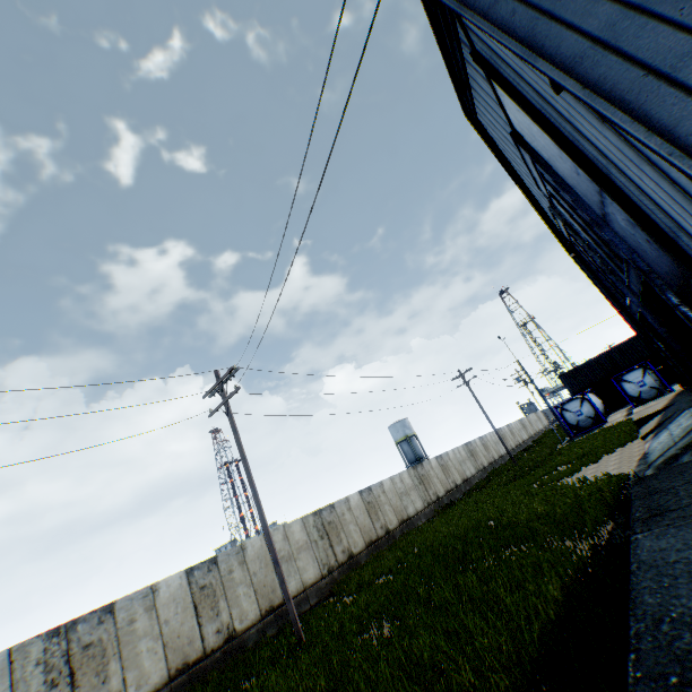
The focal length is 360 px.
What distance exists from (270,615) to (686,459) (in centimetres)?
1556

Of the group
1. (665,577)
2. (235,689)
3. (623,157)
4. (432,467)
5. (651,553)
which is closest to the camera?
(665,577)

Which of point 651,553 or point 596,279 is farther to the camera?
point 596,279

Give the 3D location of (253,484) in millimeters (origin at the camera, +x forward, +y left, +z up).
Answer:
(12865, 3236, -4904)

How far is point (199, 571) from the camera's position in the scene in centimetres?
1416

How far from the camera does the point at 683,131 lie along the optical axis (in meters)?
3.56

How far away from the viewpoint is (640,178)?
18.7ft

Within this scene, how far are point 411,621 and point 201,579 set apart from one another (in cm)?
923

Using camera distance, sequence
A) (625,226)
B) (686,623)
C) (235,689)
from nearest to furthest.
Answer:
(686,623)
(625,226)
(235,689)

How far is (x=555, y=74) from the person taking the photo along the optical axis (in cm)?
457

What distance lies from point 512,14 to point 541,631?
914cm

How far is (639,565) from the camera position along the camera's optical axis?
5.16 meters

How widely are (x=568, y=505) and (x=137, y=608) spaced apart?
14.6m

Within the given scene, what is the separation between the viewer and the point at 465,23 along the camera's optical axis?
8.05m

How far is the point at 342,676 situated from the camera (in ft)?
24.6

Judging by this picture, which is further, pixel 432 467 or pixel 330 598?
pixel 432 467

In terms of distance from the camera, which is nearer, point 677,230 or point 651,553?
point 651,553

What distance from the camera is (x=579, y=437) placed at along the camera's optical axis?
2968cm

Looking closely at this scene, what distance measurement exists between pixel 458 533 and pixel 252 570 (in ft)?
28.8

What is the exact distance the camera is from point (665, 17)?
3925 mm

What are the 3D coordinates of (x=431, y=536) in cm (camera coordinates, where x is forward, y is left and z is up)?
(1743, -414, -921)

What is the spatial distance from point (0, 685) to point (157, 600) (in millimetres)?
3991

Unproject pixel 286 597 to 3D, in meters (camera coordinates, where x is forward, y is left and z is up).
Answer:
(11.47, 1.85, -7.93)
